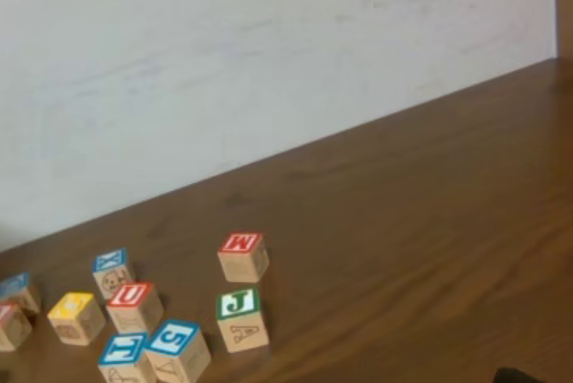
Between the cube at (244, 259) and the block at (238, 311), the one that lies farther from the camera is the cube.
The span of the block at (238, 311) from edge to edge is 3.0 centimetres.
